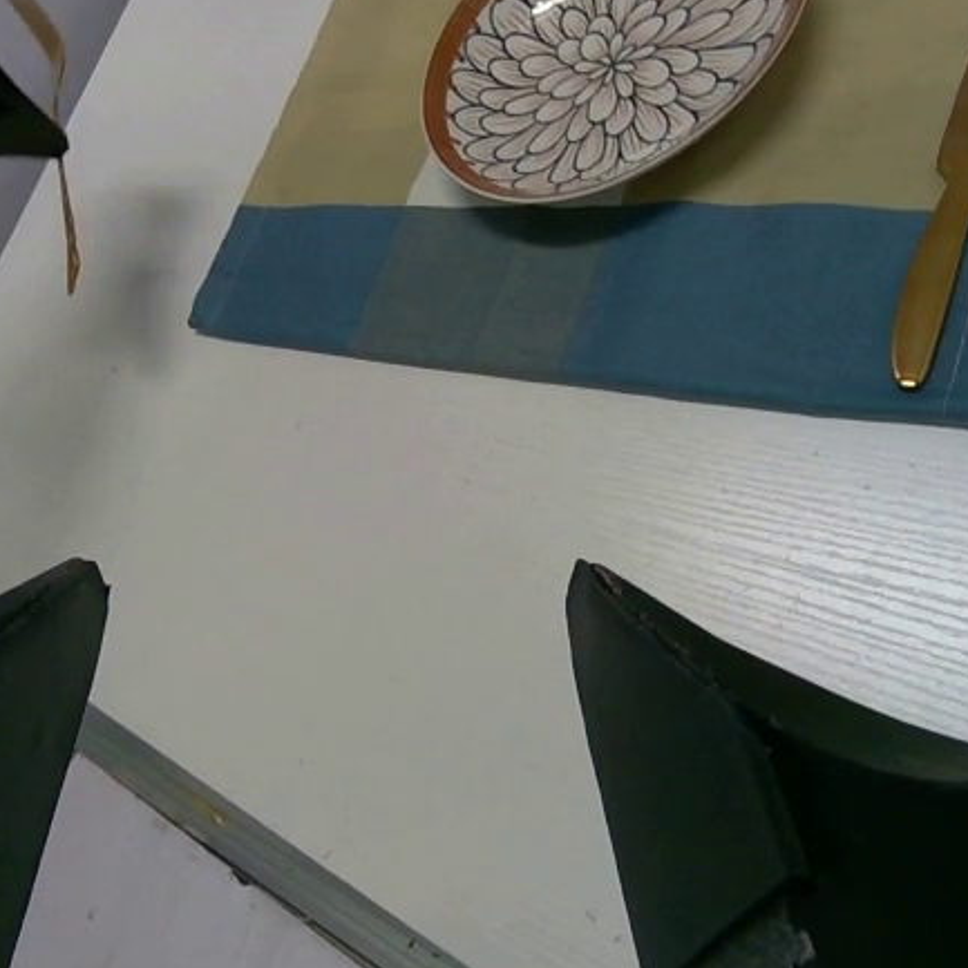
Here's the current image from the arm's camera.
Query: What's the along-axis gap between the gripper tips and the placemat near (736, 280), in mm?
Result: 240 millimeters
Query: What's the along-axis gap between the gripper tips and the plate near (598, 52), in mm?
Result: 407 millimeters
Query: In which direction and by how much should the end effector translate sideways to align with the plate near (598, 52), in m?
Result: right: 0.128 meters
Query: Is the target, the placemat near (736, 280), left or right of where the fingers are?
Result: right
